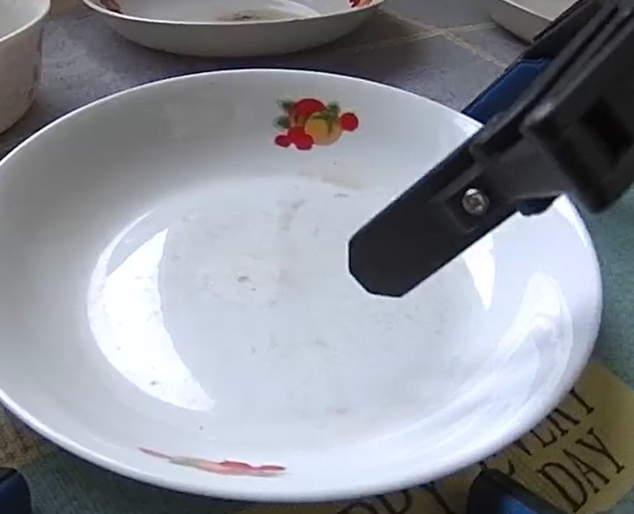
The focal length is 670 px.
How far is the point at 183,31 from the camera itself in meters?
0.303

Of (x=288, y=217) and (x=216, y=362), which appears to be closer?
(x=216, y=362)

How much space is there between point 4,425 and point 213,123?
0.436ft

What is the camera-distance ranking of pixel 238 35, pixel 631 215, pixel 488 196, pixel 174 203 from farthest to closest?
pixel 238 35
pixel 631 215
pixel 174 203
pixel 488 196

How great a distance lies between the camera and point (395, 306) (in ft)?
0.648

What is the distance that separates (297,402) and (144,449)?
0.141 feet

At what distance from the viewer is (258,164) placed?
24.4 centimetres

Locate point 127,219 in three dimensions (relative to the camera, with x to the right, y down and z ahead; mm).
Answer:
(-62, -13, 215)

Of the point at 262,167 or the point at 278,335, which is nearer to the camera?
the point at 278,335

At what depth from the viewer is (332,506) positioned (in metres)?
0.149

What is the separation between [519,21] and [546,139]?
0.970 ft

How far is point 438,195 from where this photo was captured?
5.61 inches

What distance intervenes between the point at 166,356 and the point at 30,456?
4.5 centimetres

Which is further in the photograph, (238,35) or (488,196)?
(238,35)

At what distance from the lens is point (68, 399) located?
0.147 metres

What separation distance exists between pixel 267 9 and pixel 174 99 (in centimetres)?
18.7

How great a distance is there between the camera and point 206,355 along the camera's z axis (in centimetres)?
17.7

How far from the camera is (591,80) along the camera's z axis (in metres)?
0.114

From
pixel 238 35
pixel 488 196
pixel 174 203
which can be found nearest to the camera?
pixel 488 196

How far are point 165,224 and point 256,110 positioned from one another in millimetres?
60

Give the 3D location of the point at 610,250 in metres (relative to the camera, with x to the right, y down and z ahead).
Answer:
(0.112, -0.004, 0.238)

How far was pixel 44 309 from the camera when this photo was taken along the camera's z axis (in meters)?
0.173

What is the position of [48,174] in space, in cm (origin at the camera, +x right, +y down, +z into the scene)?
(-8.5, -2.8, 20.2)
